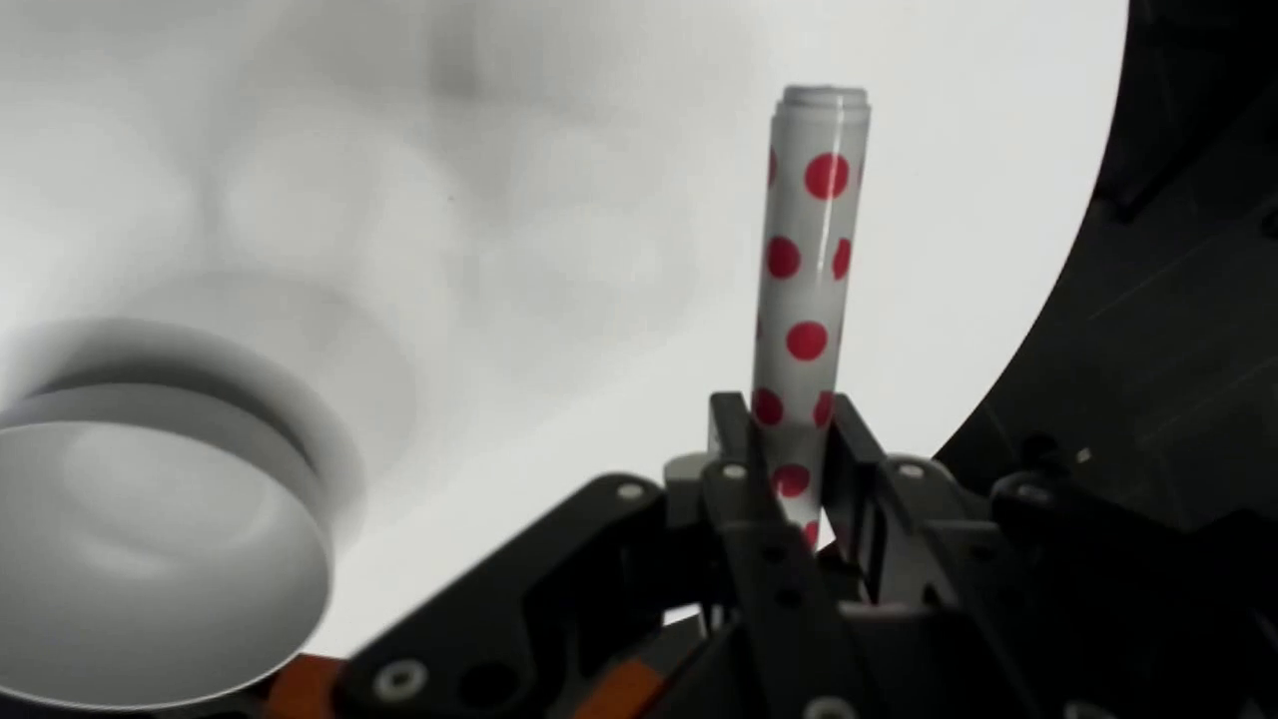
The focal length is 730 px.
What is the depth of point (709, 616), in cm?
12.0
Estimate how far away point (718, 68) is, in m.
0.319
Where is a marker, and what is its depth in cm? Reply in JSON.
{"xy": [808, 261], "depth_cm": 13.3}
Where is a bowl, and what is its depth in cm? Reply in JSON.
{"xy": [131, 569], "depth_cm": 37.4}
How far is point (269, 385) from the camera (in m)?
0.352
